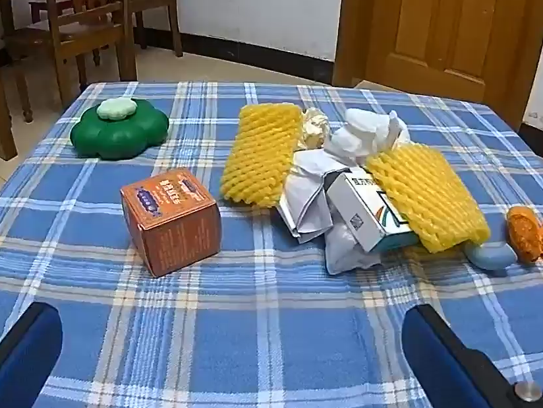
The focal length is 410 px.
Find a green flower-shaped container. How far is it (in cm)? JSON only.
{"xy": [118, 132], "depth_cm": 35.3}
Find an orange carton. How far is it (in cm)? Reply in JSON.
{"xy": [170, 221], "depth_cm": 23.3}
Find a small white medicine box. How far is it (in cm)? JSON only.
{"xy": [371, 210], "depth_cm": 22.7}
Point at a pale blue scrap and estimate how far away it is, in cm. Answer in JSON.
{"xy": [491, 257], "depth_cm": 23.9}
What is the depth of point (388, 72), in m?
2.010
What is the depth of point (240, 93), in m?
0.487
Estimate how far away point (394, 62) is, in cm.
196.1
